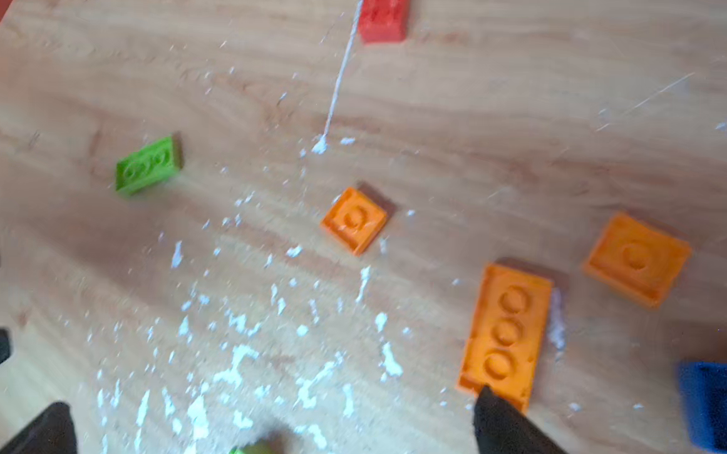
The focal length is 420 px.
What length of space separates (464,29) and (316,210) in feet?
0.528

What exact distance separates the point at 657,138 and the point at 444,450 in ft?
0.642

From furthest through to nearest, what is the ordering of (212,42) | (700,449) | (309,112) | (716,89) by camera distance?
(212,42), (309,112), (716,89), (700,449)

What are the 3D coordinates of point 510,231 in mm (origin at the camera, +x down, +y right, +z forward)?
(1, 81, 270)

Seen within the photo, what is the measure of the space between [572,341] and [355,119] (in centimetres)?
18.1

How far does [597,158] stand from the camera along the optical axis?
26.9 centimetres

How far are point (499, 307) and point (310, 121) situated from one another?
17.7 cm

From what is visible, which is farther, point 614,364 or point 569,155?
point 569,155

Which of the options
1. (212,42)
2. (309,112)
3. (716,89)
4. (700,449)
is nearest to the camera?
(700,449)

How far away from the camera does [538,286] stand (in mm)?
249

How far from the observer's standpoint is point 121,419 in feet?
0.968

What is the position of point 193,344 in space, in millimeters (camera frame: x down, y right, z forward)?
(80, -125, 297)

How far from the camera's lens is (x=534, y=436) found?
0.299 feet

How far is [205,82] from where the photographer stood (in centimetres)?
36.2

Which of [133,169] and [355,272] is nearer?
[355,272]

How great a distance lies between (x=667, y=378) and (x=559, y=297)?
0.051 m

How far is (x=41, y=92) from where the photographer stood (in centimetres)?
42.5

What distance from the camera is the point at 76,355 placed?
31.8 centimetres

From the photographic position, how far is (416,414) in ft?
0.839

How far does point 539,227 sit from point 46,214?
0.429 m

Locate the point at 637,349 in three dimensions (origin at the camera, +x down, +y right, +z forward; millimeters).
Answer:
(53, 128, 243)

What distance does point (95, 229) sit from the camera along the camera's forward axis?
1.143ft

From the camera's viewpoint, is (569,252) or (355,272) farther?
(355,272)
